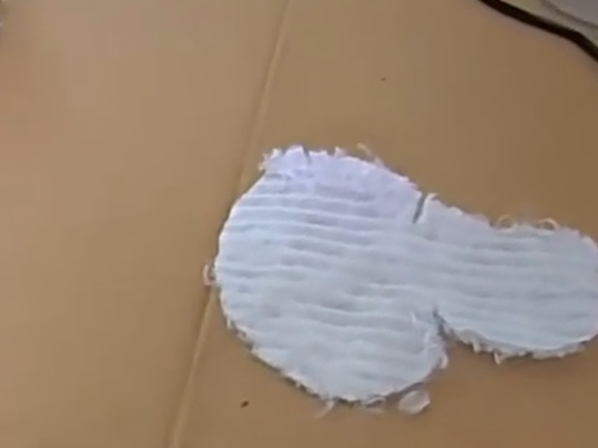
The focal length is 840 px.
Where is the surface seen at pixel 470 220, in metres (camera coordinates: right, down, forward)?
(0.067, -0.002, 0.334)

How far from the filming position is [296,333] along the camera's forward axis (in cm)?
30.7

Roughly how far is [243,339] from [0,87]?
170 mm

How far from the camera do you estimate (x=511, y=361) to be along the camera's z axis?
1.001 ft

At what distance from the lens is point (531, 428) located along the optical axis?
0.297 meters

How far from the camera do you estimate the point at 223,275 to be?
32.1cm

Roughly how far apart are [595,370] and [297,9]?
0.709 feet

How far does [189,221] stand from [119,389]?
0.238 ft

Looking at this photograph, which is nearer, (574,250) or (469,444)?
(469,444)

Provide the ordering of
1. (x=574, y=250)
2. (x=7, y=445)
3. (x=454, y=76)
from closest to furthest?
(x=7, y=445) → (x=574, y=250) → (x=454, y=76)

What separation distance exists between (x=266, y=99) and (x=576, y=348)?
168 millimetres

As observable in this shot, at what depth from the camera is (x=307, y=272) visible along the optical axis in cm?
31.9

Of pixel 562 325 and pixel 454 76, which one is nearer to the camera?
pixel 562 325

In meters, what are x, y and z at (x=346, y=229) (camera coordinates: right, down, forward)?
(0.018, 0.002, 0.330)

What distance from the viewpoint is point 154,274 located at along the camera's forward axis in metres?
0.327

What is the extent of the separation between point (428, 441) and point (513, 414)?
32 mm

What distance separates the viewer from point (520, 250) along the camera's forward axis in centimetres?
33.0

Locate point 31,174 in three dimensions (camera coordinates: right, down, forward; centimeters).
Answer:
(-11.2, -2.1, 35.1)

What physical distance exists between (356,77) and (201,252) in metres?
0.115

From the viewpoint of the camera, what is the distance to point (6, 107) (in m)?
0.371

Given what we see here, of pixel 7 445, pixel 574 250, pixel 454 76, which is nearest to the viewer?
pixel 7 445

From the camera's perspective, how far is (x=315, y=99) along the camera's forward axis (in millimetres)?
381

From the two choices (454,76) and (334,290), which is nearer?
(334,290)
